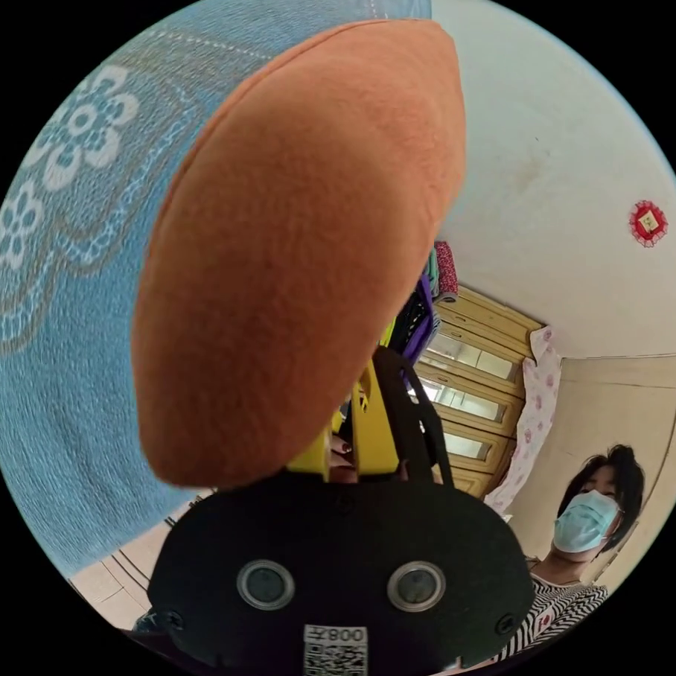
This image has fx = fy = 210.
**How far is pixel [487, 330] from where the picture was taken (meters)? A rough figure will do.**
In camera coordinates, pixel [487, 330] has a depth of 1.66 meters.

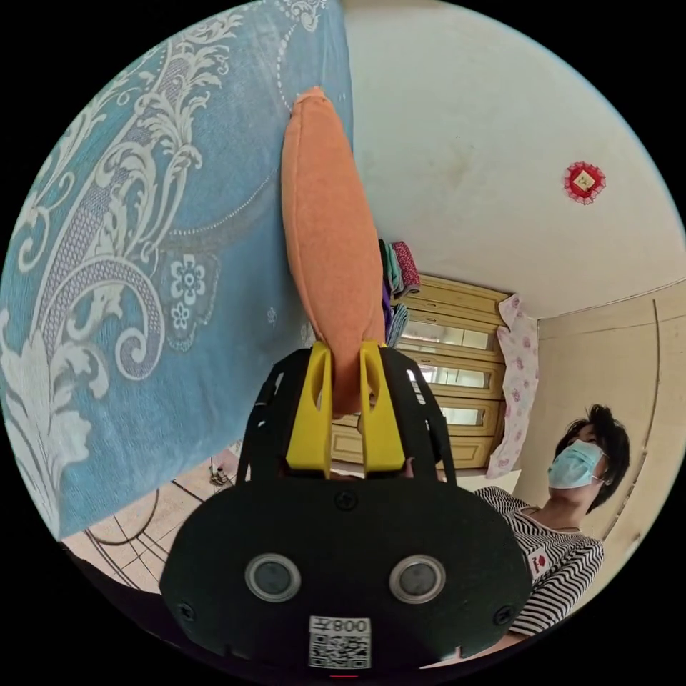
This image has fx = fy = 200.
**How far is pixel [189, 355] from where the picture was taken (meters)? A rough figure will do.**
In camera coordinates, pixel [189, 355] has a depth of 0.14 meters.

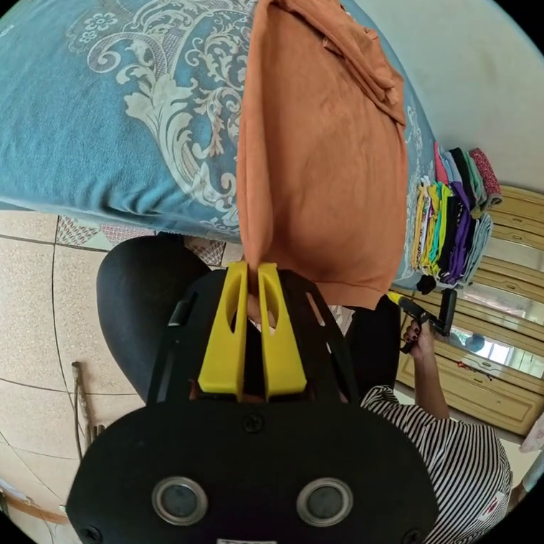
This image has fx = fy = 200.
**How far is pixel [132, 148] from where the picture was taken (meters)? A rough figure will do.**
In camera coordinates, pixel [132, 148] has a depth of 0.13 meters.

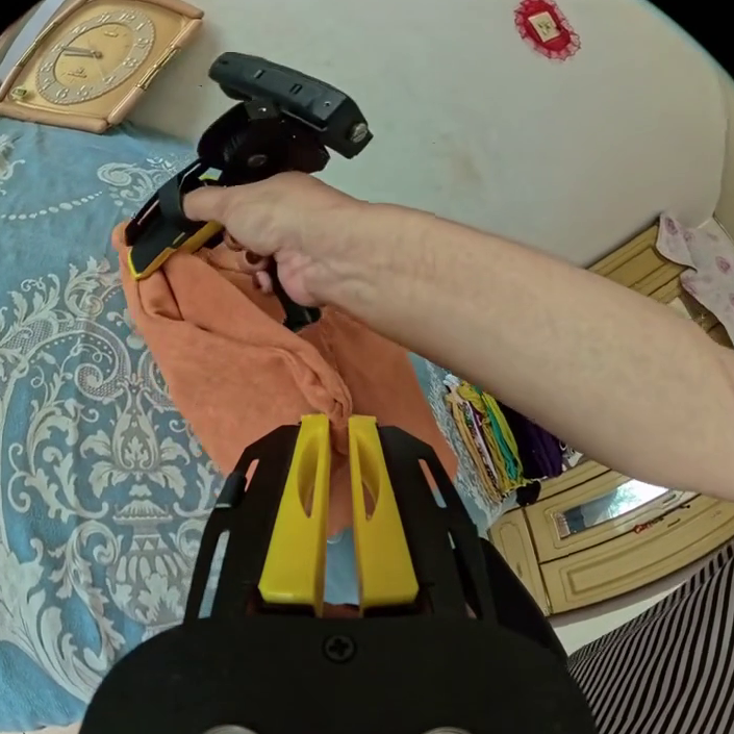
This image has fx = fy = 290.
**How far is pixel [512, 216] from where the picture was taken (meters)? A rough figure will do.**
In camera coordinates, pixel [512, 216] has a depth of 1.29 meters.

